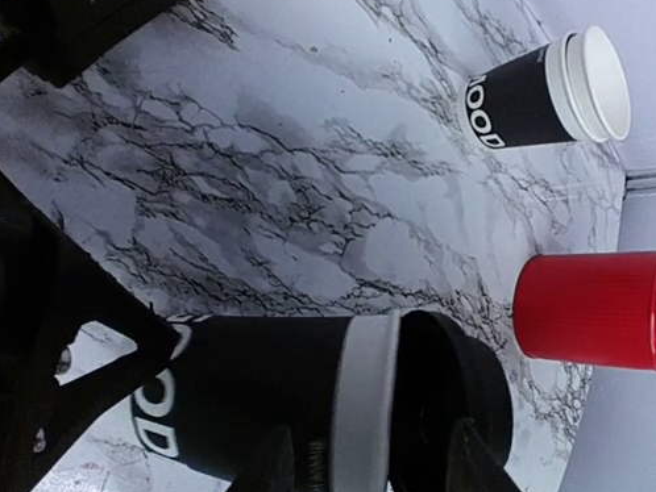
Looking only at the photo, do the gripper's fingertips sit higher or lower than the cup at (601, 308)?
Lower
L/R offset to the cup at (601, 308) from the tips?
Right 0.194 meters
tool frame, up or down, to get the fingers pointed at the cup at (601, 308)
Down
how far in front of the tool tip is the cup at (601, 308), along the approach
0.207 meters
